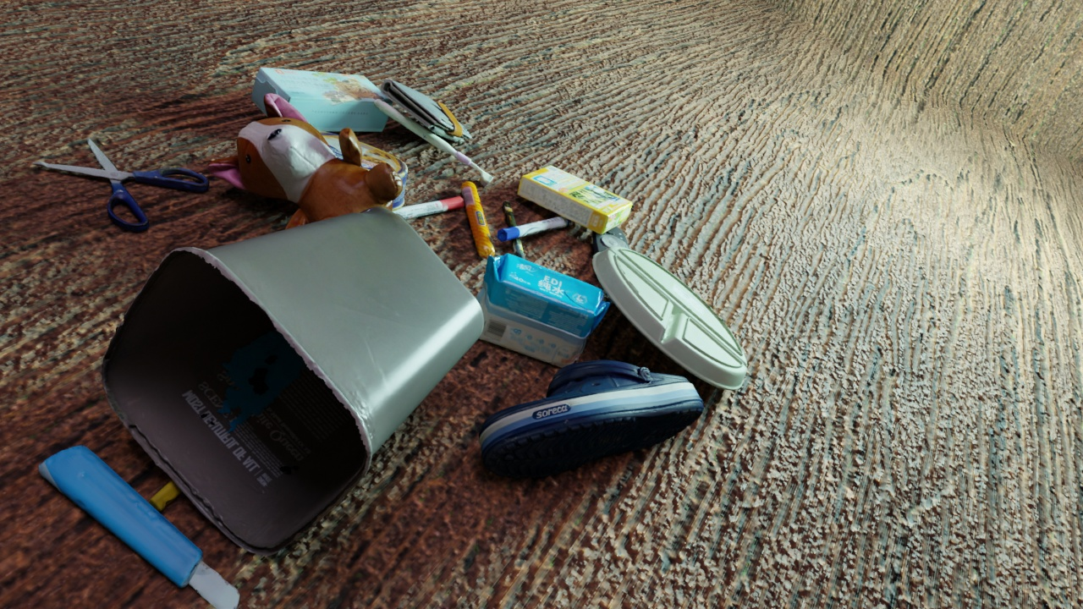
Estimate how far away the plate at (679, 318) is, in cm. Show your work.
Opposite edges: (598, 251), (744, 380)
Actual span ≈ 23.0 cm
Span in pixels = √((744 - 598)² + (380 - 251)²) = 195 px
Focal length ≈ 780 px
Distance from the camera = focal length · actual span / span in pixels = 780 · 23.0 / 195 = 92.0 cm
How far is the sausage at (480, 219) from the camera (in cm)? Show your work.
Opposite edges: (466, 181), (488, 256)
Actual span ≈ 10.1 cm
Span in pixels = √((488 - 466)² + (256 - 181)²) = 78 px
Distance from the camera = focal length · actual span / span in pixels = 780 · 10.1 / 78 = 101.0 cm
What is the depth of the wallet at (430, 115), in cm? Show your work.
Opposite edges: (382, 83), (470, 137)
Actual span ≈ 14.7 cm
Span in pixels = √((470 - 382)² + (137 - 83)²) = 103 px
Distance from the camera = focal length · actual span / span in pixels = 780 · 14.7 / 103 = 111.3 cm
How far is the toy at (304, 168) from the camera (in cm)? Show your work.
Opposite edges: (263, 99), (401, 195)
Actual span ≈ 18.5 cm
Span in pixels = √((401 - 263)² + (195 - 99)²) = 168 px
Distance from the camera = focal length · actual span / span in pixels = 780 · 18.5 / 168 = 85.9 cm
